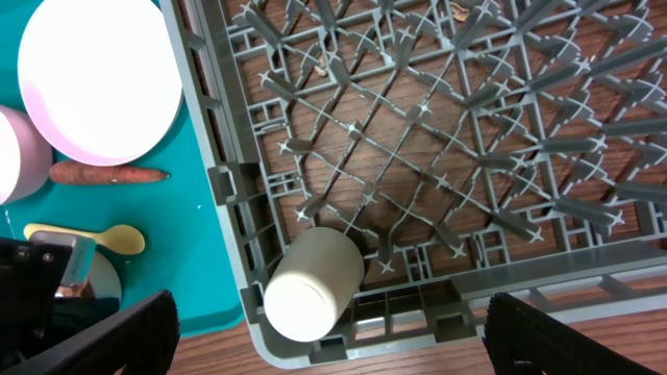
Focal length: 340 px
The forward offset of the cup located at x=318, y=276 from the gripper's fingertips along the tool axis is 0.13 m.
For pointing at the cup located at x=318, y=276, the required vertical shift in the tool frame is down.
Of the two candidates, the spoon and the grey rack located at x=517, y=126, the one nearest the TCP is the grey rack.
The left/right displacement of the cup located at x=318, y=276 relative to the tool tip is 0.01 m left.
